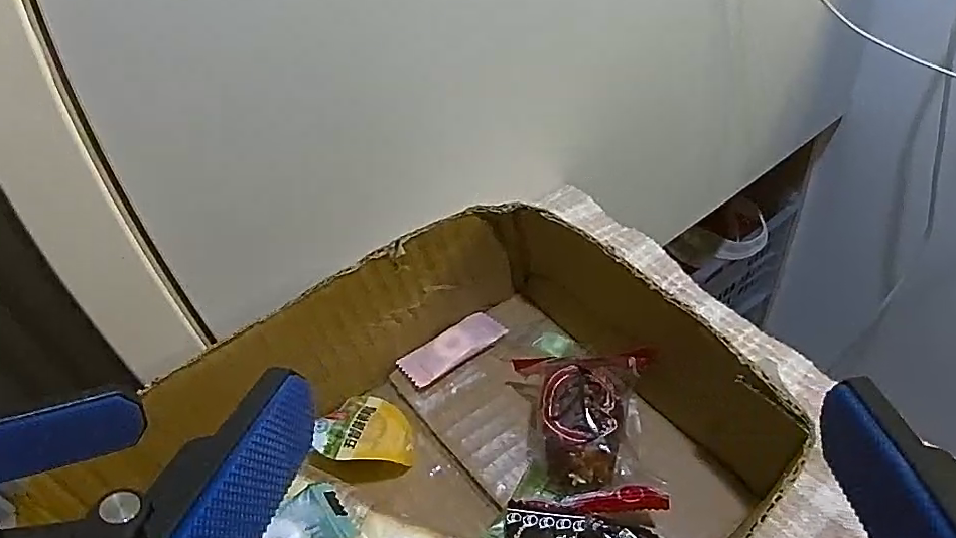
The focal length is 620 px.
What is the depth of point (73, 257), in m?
0.18
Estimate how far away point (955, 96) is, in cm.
52.0
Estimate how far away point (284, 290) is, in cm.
28.9
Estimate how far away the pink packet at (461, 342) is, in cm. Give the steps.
Actual size ~ 5.1 cm
Opposite edges: (405, 378), (497, 320)
Size in pixels = sqrt((497 - 405)**2 + (378 - 320)**2) = 109 px
Depth = focal length * actual size / size in pixels = 620 * 5.1 / 109 = 29.0 cm
